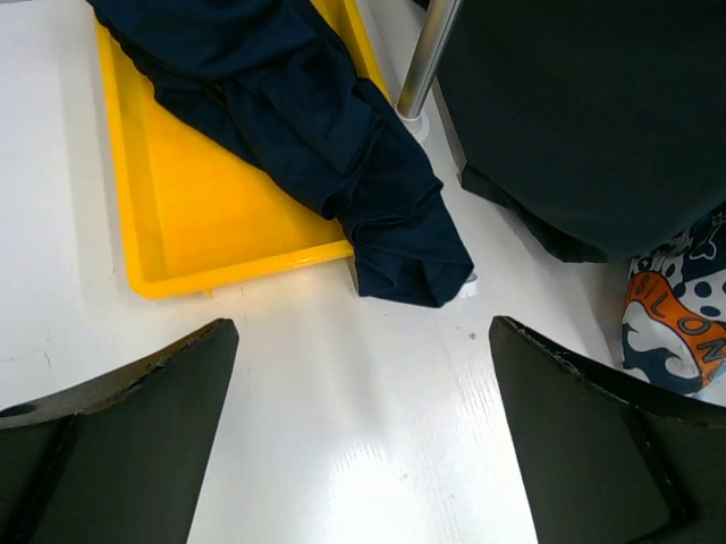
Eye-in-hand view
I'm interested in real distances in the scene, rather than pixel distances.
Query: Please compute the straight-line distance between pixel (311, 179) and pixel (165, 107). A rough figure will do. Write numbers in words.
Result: Eighteen centimetres.
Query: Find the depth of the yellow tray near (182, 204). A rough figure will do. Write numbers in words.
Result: Forty-one centimetres.
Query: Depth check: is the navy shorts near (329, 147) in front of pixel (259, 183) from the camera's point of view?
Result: Yes.
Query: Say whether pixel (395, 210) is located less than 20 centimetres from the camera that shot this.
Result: No.
